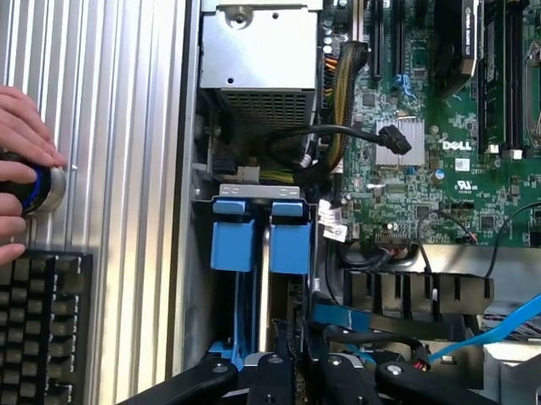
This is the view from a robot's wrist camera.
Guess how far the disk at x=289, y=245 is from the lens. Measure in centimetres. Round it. 18 centimetres
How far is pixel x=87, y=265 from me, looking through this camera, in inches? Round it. 13 inches
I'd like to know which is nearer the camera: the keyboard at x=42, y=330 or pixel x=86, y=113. the keyboard at x=42, y=330
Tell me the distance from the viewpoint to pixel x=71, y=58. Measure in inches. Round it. 15 inches
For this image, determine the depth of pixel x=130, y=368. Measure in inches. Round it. 13 inches
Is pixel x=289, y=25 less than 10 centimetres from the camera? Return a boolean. false
